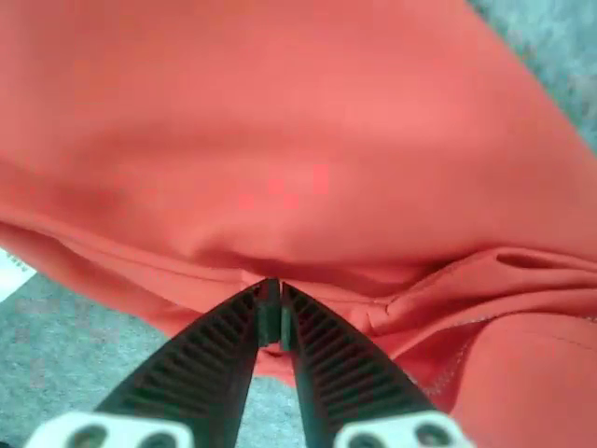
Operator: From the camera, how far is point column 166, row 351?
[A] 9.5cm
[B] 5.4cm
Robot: A
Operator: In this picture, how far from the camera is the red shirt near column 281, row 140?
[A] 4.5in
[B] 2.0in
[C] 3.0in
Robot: A
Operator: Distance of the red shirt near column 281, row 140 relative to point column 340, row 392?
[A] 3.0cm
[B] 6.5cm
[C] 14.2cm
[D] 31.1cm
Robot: B
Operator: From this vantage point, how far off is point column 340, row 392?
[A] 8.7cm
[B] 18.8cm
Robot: A
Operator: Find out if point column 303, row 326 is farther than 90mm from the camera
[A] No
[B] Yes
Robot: B
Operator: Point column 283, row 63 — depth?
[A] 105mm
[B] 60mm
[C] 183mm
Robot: A
